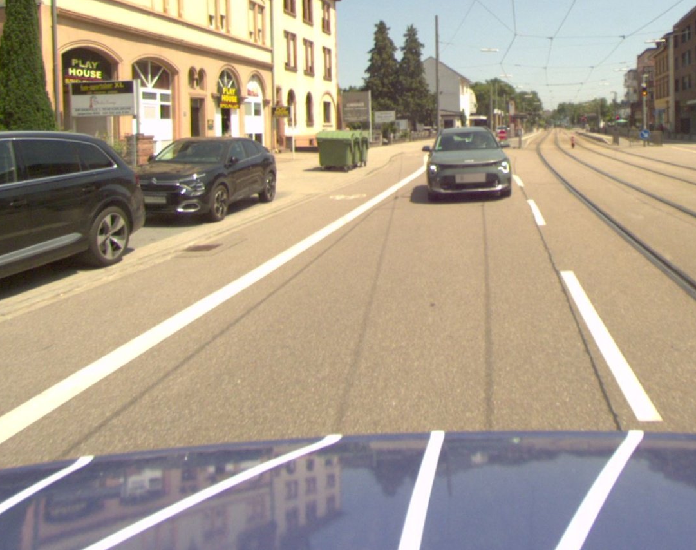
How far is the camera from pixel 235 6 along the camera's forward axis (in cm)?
2694

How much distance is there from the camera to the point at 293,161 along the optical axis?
2719 cm

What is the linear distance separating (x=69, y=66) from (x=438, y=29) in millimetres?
40978

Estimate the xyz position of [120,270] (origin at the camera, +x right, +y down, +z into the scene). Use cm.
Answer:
(-291, -14, 846)

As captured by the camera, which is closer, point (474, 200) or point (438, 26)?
point (474, 200)

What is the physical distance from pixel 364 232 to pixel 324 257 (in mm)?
1881

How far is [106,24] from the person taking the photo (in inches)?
745

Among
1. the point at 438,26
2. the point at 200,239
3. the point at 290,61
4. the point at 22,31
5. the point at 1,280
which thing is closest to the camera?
the point at 1,280

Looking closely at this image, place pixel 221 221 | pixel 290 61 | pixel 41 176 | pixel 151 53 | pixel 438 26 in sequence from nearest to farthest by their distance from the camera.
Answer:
pixel 41 176 → pixel 221 221 → pixel 151 53 → pixel 290 61 → pixel 438 26

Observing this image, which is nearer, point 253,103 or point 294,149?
point 253,103

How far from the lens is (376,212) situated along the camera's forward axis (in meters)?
12.2

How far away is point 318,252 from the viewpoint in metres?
8.84

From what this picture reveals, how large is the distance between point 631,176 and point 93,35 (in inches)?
667

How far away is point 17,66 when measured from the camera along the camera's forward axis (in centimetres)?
1612

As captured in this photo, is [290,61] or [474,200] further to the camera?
[290,61]

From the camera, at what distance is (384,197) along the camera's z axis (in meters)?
14.7

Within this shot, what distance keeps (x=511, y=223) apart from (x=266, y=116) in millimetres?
24493

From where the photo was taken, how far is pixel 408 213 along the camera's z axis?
11826mm

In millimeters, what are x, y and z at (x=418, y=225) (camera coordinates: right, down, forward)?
(1280, -866, 10303)

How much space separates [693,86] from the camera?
2384 inches

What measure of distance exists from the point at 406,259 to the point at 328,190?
30.3 feet

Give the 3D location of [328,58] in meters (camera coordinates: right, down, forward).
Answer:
(-1.35, -15.21, 40.28)

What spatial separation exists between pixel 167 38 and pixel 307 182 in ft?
28.5
